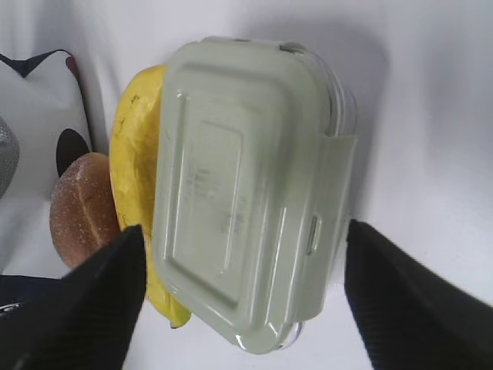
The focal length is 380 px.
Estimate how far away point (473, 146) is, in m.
0.17
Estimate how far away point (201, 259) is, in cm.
20.0
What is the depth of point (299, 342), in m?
0.24
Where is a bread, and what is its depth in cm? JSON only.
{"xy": [82, 215], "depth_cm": 29.6}
